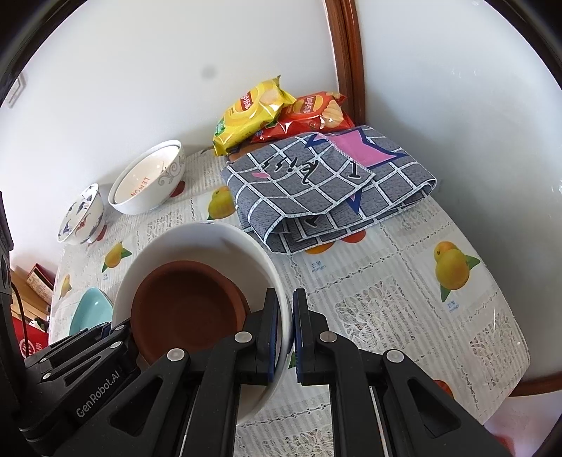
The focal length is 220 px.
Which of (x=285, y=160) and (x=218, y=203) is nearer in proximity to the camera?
(x=285, y=160)

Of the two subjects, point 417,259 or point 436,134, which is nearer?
point 417,259

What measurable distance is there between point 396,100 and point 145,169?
1.977 ft

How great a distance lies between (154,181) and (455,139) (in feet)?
1.773

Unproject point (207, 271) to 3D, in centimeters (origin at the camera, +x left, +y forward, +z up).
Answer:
(4.3, 11.4, -1.8)

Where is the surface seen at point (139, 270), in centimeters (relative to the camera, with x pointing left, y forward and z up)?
(10.1, 12.4, -2.1)

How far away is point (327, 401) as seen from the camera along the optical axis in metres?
0.164

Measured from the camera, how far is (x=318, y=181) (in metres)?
0.285

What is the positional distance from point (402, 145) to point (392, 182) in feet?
0.884

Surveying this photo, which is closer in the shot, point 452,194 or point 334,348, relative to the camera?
point 334,348

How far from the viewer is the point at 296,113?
0.356 metres

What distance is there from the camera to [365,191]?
0.877 feet

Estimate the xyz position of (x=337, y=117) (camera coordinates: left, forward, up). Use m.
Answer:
(-0.089, 0.325, 0.213)

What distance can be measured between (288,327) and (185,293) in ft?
0.234

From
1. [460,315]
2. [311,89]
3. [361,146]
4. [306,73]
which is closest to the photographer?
[460,315]

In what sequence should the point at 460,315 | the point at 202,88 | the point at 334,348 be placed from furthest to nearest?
the point at 202,88 > the point at 460,315 > the point at 334,348

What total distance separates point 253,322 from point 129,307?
0.098m

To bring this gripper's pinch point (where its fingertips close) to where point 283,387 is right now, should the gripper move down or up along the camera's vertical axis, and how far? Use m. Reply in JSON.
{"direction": "down", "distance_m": 0.110}

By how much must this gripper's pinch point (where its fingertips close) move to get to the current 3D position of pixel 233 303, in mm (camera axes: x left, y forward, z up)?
(29, -18, 2)

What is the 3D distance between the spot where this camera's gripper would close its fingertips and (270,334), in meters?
0.050

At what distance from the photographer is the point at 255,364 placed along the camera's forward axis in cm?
6.7

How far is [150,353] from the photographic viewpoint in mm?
92

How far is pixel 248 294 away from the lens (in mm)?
125

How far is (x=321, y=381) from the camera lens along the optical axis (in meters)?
0.065

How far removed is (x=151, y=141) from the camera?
41.7 centimetres

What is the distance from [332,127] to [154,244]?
1.093 feet

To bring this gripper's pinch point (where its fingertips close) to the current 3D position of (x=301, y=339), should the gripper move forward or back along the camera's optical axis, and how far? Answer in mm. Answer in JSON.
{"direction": "back", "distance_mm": 51}
